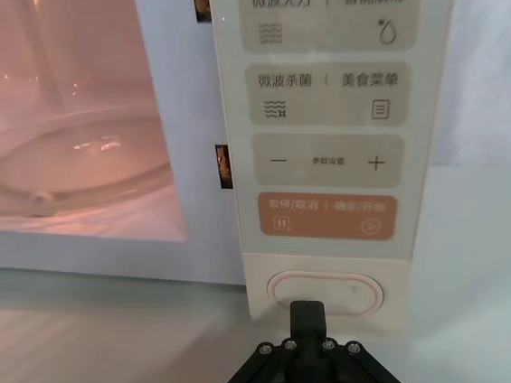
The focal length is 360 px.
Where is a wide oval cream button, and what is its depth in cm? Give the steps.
Pixel: (346, 294)
Endpoints: (267, 290), (383, 297)
Size in pixels = √((383 - 267)² + (297 - 290)²) = 116 px
Real size ≈ 5.8 cm
Distance = focal length × real size / size in pixels = 360 × 5.8 / 116 = 18.0 cm
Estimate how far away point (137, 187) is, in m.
0.268
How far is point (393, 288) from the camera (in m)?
0.172
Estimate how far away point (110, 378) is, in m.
0.186
